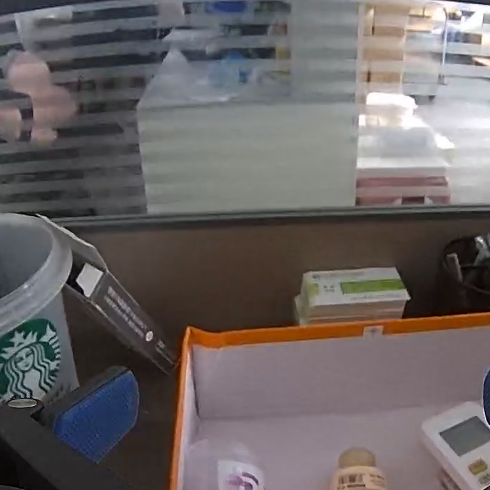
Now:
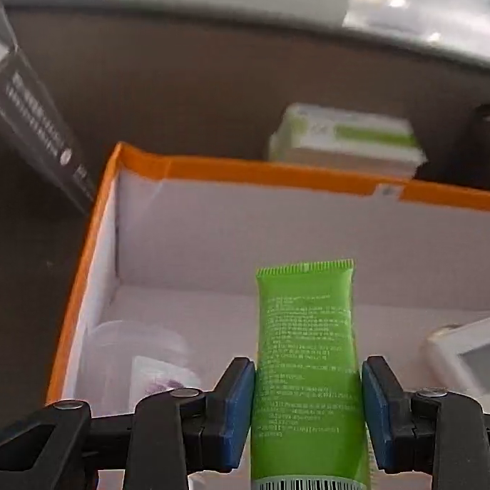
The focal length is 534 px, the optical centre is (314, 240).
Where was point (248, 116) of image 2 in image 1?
[276, 285]
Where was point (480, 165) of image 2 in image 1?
[451, 292]
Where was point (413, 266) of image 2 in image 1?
[408, 377]
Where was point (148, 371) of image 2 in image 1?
[228, 469]
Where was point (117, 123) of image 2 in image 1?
[180, 304]
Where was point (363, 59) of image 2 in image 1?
[352, 229]
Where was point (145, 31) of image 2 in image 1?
[189, 236]
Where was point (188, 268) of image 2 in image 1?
[248, 403]
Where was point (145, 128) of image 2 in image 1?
[201, 304]
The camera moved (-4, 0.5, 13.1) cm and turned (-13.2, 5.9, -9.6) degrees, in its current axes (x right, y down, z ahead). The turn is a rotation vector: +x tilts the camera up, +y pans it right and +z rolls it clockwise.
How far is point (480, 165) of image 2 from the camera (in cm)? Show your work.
Same point in image 1: (451, 292)
Lens distortion: too large to triangulate
Estimated depth ≈ 35.9 cm
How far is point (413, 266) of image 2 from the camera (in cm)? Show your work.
Same point in image 1: (408, 377)
Lens distortion: small
With the camera's turn undone = (408, 377) rotated by (13.2, -5.9, 9.6) degrees = (337, 259)
Disparity in x = 337 - 413 = -76 px
Pixels from centre = 337 - 314 = 23 px
Depth = (focal length · move right - pixels from centre · move ahead) / disparity = (534 · (-4) - 23 · 13.1) / (-76) = (-2136 - 301.3) / (-76) = -2437.3 / (-76) = 32.1 cm
